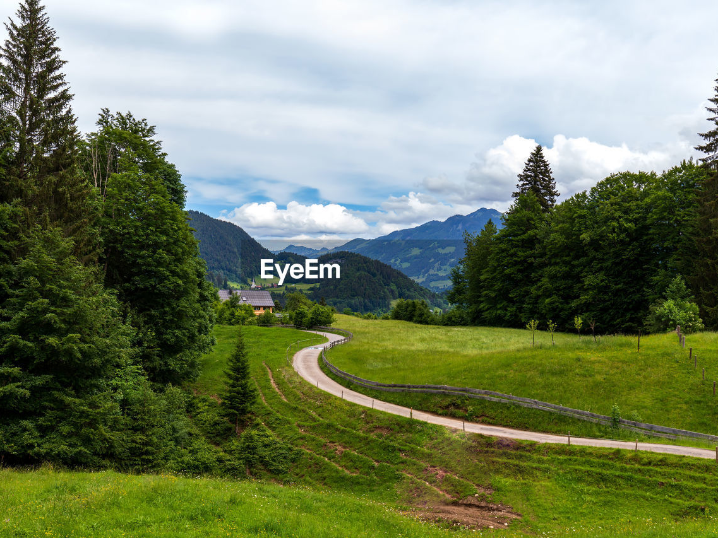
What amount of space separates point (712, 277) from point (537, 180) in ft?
129

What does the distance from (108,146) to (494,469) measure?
4264cm

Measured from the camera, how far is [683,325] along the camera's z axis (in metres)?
34.9

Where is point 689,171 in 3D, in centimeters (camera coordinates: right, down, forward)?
(3842, -1127, 4586)

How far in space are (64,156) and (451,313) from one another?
214 ft

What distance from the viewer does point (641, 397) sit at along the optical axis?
83.4 ft

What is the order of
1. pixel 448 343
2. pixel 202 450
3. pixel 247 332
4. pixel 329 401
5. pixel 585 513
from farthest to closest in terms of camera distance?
1. pixel 247 332
2. pixel 448 343
3. pixel 329 401
4. pixel 202 450
5. pixel 585 513

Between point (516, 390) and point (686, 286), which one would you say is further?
point (686, 286)

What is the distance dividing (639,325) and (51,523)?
56.9m

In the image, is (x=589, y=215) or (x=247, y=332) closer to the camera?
(x=589, y=215)

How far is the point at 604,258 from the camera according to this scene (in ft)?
172

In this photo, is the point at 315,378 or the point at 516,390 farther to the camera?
the point at 315,378

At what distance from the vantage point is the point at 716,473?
17.8 metres

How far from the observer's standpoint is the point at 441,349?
4398cm

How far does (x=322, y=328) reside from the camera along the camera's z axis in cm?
7663

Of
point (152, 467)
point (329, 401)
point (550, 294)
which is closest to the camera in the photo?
point (152, 467)

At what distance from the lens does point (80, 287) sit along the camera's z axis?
65.8ft

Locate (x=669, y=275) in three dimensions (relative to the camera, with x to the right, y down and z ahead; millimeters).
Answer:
(35127, 728, 44762)

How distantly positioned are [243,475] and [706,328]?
43780 millimetres

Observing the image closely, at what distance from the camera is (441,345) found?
153ft

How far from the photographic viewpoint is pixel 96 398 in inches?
731

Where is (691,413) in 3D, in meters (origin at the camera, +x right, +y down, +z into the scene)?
(19.84, 8.62, 23.54)

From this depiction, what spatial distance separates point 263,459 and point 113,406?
35.8ft
